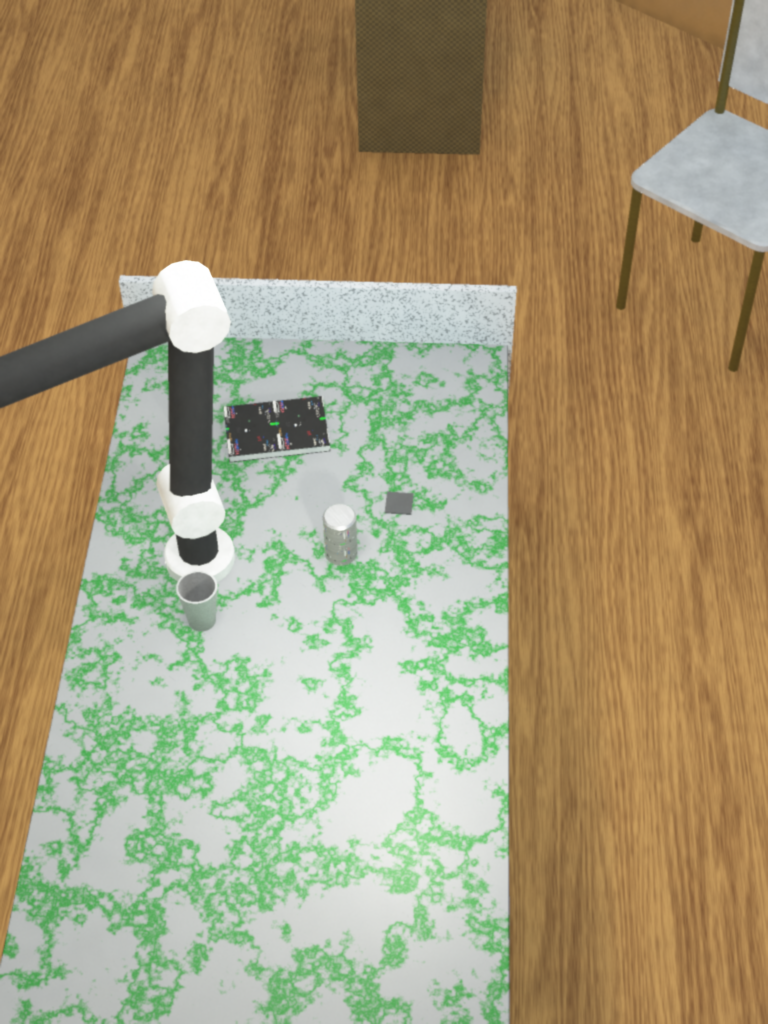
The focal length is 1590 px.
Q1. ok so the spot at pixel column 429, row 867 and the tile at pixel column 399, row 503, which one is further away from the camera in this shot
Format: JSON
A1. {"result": "tile at pixel column 399, row 503"}

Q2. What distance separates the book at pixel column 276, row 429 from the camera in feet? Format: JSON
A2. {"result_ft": 11.2}

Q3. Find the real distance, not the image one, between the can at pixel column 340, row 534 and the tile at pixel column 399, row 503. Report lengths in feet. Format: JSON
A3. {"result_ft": 0.7}

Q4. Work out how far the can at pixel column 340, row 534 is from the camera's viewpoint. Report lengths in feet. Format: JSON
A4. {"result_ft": 10.2}

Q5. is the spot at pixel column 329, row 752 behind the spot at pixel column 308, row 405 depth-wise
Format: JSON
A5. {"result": false}

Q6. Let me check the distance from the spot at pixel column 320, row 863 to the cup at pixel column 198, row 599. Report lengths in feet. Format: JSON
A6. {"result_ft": 2.0}

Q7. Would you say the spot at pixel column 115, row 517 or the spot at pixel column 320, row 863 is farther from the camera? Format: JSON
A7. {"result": "spot at pixel column 115, row 517"}

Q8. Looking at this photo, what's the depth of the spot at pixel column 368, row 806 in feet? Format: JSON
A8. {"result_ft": 9.3}

